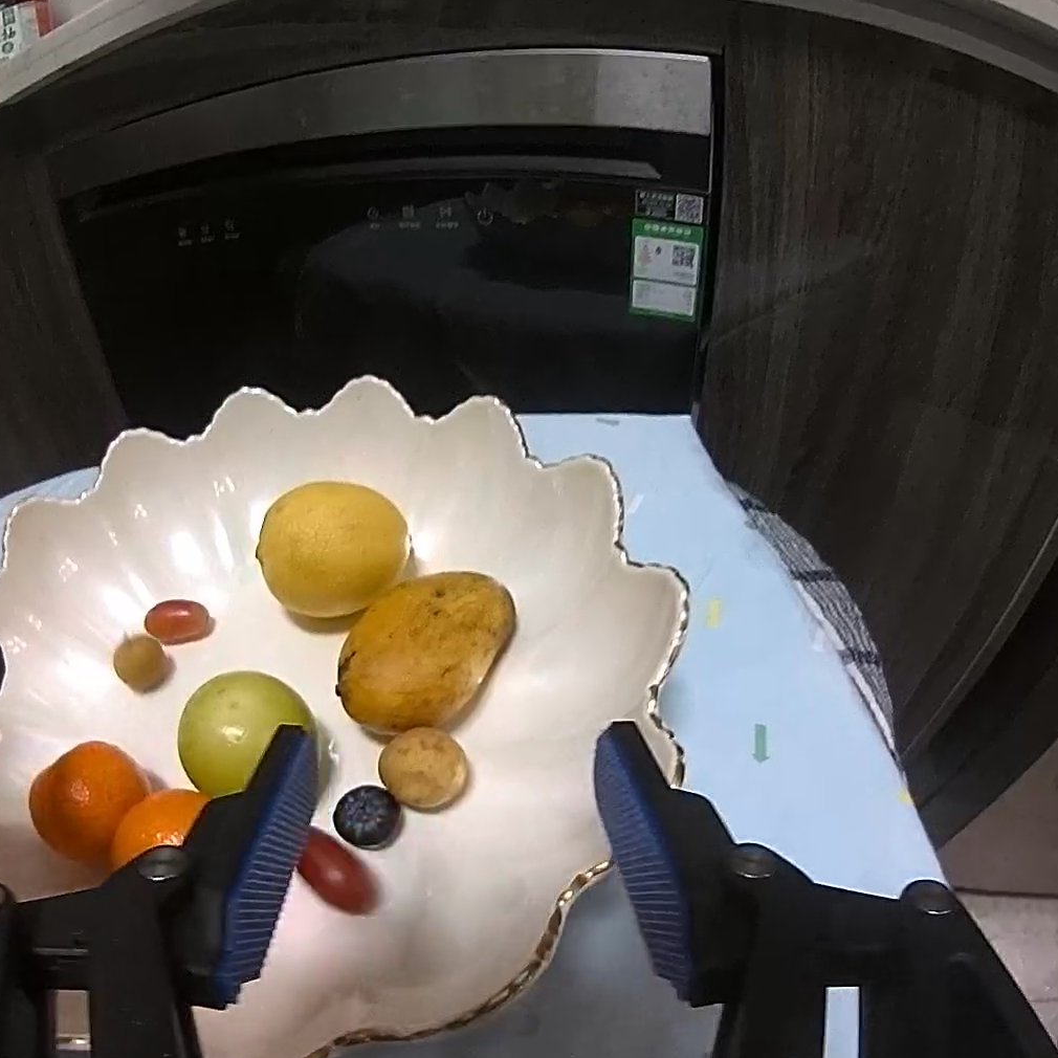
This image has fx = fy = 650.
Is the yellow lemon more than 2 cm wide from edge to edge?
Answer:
Yes.
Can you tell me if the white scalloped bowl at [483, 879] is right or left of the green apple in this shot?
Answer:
Right.
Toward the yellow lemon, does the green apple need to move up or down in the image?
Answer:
Up.
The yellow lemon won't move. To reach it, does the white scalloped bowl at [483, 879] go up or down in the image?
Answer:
Up.
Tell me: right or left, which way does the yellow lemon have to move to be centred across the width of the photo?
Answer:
Right.
